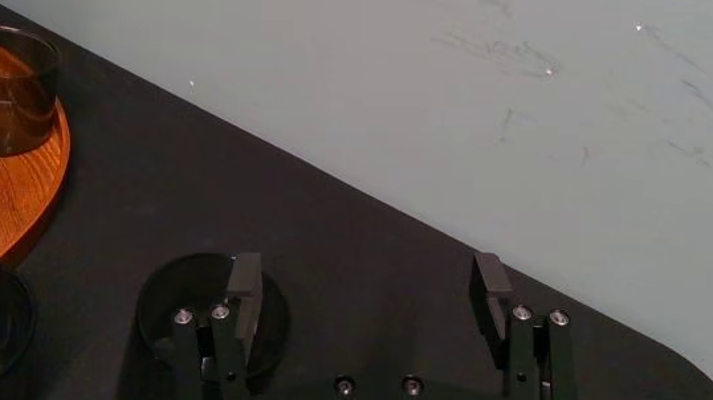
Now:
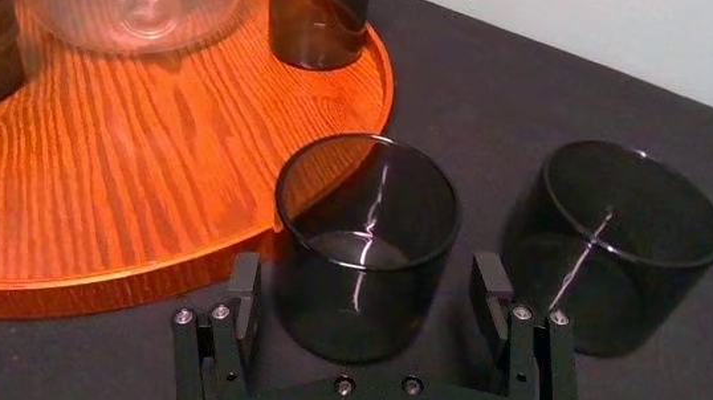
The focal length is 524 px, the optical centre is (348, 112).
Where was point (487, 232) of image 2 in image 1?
[121, 338]
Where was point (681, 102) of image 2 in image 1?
[357, 196]
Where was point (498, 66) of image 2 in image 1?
[198, 157]
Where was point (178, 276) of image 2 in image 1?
out of view
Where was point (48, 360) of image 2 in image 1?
out of view
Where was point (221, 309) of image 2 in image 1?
on the gripper
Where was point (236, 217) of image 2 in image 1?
out of view
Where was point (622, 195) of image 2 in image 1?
hidden
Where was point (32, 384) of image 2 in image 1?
out of view
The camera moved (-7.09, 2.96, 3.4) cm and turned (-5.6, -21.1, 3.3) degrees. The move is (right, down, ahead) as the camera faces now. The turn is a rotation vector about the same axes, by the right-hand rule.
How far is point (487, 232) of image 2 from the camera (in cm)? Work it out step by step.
Match in image 1: (121, 338)
Lens distortion: small
Corrected for the turn = (121, 338) rotated by (5.6, 21.1, -3.3) degrees = (341, 271)
Disparity in x = 341 − 487 = -146 px
Pixels from centre = 341 − 348 = -7 px
Depth = (focal length × move right − pixels from centre × move ahead) / disparity = (524 × (-7.09) − (-7) × 3.4) / (-146) = (-3715.16 − (-23.8)) / (-146) = -3691.36 / (-146) = 25.3 cm
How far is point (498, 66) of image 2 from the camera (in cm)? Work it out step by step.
Match in image 1: (198, 157)
Lens distortion: small
Corrected for the turn = (198, 157) rotated by (5.6, 21.1, -3.3) degrees = (396, 107)
Disparity in x = 396 − 498 = -102 px
Pixels from centre = 396 − 348 = 48 px
Depth = (focal length × move right − pixels from centre × move ahead) / disparity = (524 × (-7.09) − 48 × 3.4) / (-102) = (-3715.16 − 163.2) / (-102) = -3878.36 / (-102) = 38.0 cm
